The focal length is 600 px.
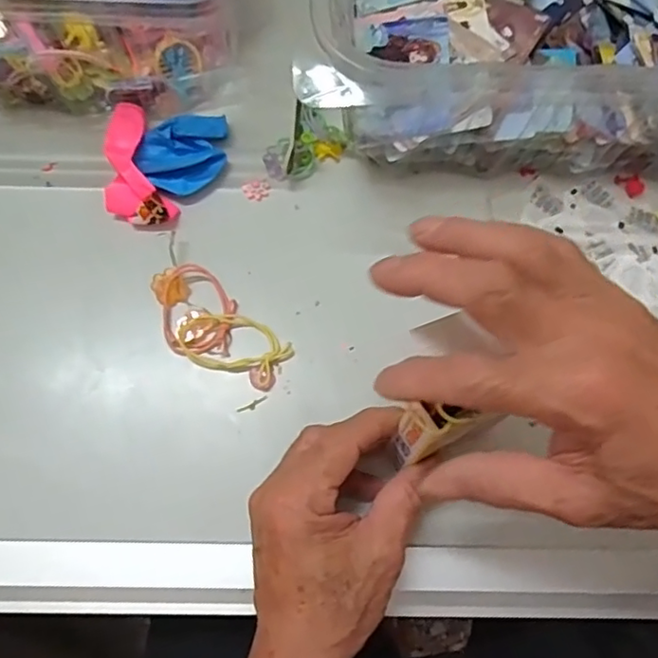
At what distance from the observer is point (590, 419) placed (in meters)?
0.208

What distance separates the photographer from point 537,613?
1.257 ft

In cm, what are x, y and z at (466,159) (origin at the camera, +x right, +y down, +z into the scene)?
(9.3, -11.5, 40.9)

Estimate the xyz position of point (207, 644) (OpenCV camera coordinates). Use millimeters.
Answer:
(-101, 262, 498)

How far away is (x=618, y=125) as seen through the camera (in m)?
0.388

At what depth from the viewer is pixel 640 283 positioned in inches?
15.97

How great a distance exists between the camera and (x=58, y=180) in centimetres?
42.1

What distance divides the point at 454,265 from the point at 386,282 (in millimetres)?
30

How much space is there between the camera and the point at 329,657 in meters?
0.281

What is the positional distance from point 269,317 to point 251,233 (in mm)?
63

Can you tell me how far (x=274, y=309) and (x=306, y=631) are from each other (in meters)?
0.192

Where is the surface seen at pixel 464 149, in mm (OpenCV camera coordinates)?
(91, -121, 402)

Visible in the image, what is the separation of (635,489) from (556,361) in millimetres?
56

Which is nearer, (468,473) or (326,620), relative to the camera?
(468,473)

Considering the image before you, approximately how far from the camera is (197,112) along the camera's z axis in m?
0.429

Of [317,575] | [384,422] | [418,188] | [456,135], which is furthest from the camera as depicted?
[418,188]

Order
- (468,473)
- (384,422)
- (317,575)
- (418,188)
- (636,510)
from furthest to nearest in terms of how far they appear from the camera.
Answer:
(418,188), (384,422), (317,575), (468,473), (636,510)

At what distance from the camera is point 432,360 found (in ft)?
0.781

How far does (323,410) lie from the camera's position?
1.232 feet

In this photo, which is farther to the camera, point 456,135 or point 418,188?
point 418,188

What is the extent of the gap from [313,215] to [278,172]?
0.040m

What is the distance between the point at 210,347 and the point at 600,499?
24.2cm

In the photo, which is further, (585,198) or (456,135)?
(585,198)
